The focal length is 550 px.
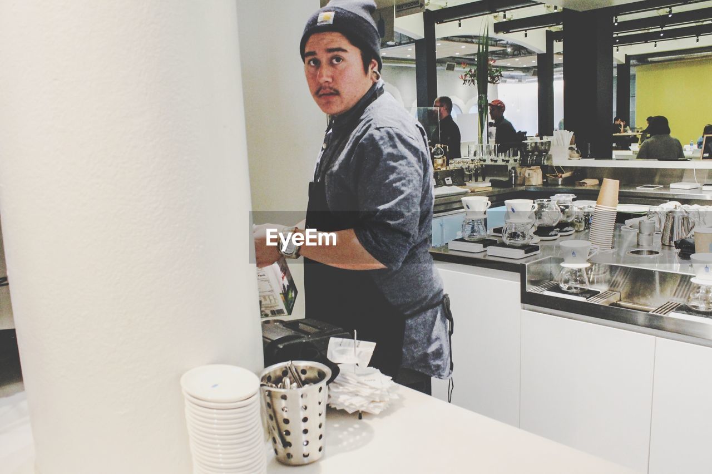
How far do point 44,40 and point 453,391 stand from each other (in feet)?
8.23

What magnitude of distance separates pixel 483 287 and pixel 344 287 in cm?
94

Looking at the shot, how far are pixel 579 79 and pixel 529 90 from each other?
16206 millimetres

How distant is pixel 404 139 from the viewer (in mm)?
1801

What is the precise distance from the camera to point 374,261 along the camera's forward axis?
6.19ft

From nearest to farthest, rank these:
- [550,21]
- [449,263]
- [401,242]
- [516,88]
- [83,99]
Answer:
[83,99], [401,242], [449,263], [550,21], [516,88]

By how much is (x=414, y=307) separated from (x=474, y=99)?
17985mm

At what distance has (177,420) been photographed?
96 cm

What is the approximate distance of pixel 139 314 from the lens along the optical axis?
0.92 meters

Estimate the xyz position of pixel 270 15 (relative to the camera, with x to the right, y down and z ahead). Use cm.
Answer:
(-32, -82, 206)

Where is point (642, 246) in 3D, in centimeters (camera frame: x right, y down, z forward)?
(150, 5, 290)

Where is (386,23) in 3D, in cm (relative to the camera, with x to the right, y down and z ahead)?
(13, -88, 230)

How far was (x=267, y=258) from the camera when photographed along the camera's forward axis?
1.92 metres

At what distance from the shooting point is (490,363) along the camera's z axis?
2.72 m

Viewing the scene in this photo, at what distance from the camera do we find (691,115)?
655 inches

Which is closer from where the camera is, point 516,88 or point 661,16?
point 661,16

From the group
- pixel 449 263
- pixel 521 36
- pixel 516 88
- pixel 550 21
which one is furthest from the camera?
pixel 516 88

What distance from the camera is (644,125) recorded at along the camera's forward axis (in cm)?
1827

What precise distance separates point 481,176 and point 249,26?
4405mm

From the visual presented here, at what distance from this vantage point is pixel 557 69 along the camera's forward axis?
747 inches

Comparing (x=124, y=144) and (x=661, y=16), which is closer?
(x=124, y=144)

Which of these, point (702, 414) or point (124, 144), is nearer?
point (124, 144)

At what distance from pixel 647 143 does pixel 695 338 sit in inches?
195
